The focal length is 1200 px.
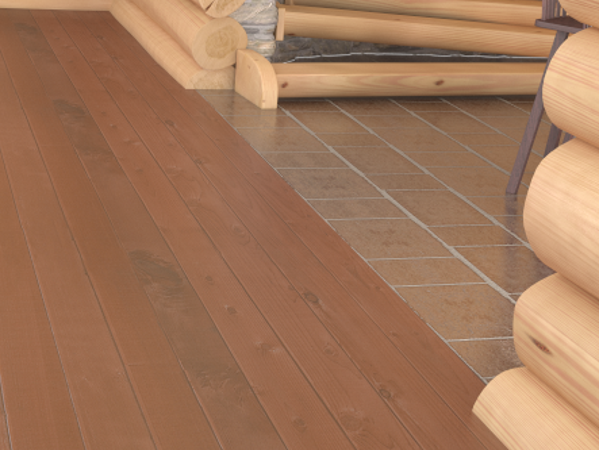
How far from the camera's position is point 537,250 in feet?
11.6

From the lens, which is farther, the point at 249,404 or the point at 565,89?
the point at 249,404

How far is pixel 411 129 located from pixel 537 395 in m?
3.82

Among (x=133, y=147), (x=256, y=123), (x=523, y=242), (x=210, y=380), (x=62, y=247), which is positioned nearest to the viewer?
(x=210, y=380)

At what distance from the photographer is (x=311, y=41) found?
9124 millimetres

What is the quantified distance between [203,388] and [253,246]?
136 cm

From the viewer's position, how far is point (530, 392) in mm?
3546

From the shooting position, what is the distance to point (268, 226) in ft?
17.2

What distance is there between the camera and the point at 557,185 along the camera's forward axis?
3.36m

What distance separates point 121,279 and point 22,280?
14.4 inches

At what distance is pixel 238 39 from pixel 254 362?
13.7ft

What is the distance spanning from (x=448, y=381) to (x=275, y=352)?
1.91 feet

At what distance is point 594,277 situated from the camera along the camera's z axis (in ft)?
10.5

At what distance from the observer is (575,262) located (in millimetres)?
3273

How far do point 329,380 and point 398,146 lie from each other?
3126mm

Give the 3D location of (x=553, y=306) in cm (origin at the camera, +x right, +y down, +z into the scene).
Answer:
(73, 24, 348)

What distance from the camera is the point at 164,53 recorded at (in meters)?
8.38

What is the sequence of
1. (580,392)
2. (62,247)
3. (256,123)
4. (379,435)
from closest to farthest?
(580,392) < (379,435) < (62,247) < (256,123)

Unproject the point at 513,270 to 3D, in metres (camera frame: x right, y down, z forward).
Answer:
(0.88, 0.19, 4.95)

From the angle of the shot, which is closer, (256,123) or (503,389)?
(503,389)

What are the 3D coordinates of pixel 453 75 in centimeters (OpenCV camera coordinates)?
(100, -97, 789)

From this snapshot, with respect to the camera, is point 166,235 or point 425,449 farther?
point 166,235

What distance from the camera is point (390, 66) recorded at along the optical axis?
795cm
